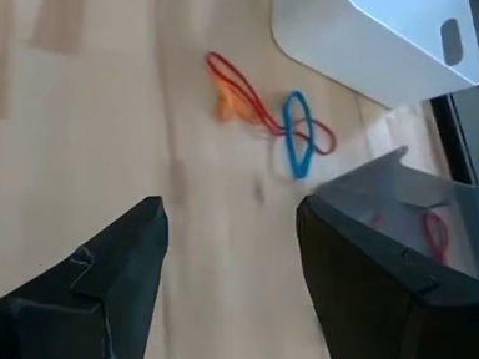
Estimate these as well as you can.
Must the jaws be moved left so they line up with the white basket at column 372, row 21? Yes or no?
=> No
Question for the scene: gripper goes 5 in ahead in its facing direction — is the white basket at column 372, row 21 still beyond it? Yes or no?
=> Yes
